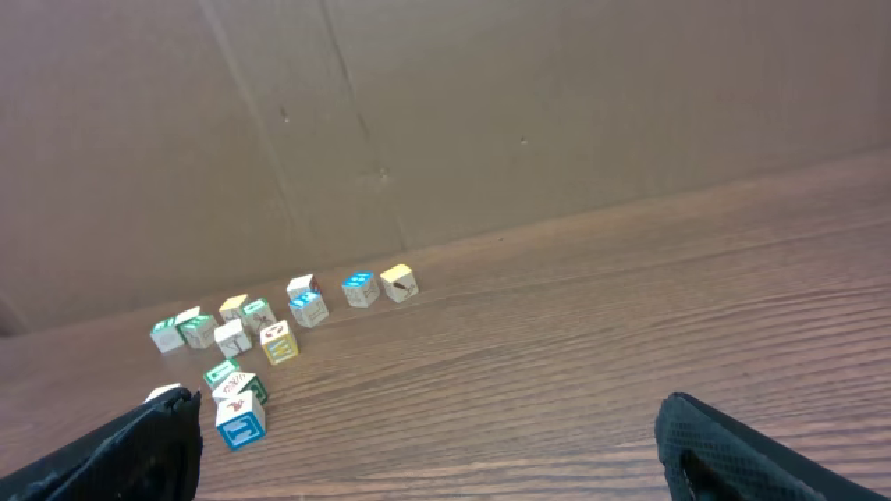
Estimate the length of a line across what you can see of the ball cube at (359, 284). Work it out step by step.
Physical size ~ 4.2 cm
Opposite edges: (355, 272), (367, 305)
Size in the image = sqrt((367 - 355)**2 + (305 - 272)**2) = 35 px
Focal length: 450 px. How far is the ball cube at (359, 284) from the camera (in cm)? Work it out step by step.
Depth = focal length * physical size / size in the image = 450 * 4.2 / 35 = 54.0 cm
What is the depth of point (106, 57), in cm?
58.9
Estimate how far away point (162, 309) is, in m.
0.717
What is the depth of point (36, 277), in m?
0.794
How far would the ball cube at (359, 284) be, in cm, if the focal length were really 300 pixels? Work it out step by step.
Depth = focal length * physical size / size in the image = 300 * 4.2 / 35 = 36.0 cm
